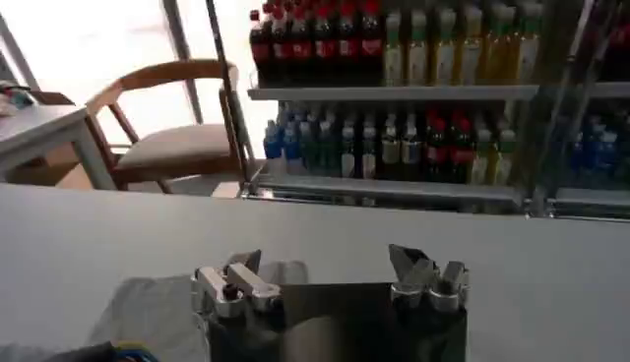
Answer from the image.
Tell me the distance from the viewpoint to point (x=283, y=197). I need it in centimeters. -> 123.2 cm.
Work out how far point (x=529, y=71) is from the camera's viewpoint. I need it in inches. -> 35.9 in.
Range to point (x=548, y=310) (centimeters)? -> 25.4 cm.
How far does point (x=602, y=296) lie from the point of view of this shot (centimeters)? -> 26.1 cm.
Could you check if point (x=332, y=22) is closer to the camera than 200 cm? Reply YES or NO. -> YES.
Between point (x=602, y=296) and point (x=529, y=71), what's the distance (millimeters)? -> 855 mm.
